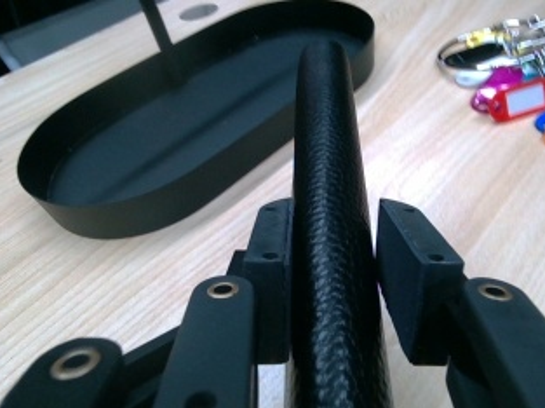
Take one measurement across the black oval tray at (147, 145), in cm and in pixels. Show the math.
True size ≈ 28.2 cm
Edges: (42, 206), (372, 22)
Size in pixels = sqrt((372 - 42)^2 + (206 - 22)^2) = 378 px
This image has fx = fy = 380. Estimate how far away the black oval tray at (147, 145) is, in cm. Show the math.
Depth = focal length * true size / size in pixels = 380 * 28.2 / 378 = 28.3 cm
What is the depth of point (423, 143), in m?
0.248
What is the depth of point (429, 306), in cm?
7.6
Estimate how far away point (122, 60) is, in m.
0.408
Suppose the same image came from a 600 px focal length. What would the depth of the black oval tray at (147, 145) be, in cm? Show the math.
Depth = focal length * true size / size in pixels = 600 * 28.2 / 378 = 44.8 cm
